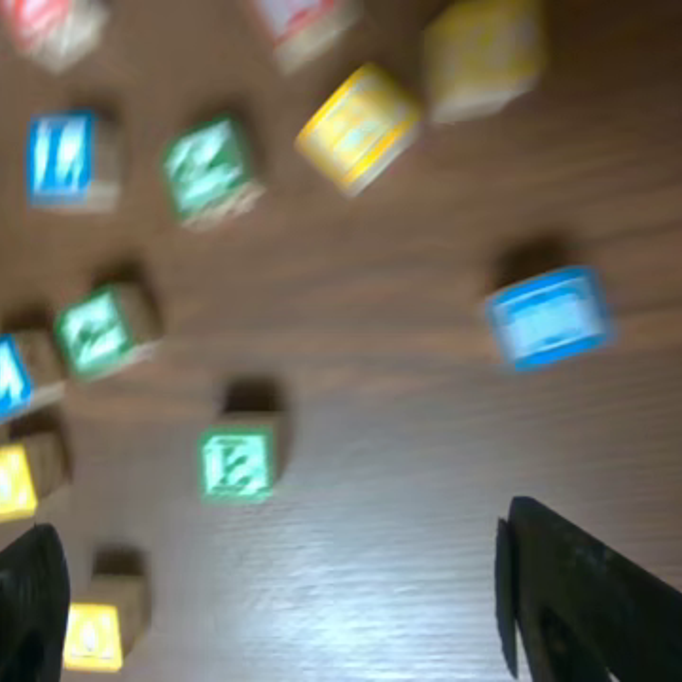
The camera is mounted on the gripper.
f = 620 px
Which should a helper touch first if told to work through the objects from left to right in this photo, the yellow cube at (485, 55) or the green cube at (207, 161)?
The green cube
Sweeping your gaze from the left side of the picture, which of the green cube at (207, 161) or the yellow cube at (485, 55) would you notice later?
The yellow cube
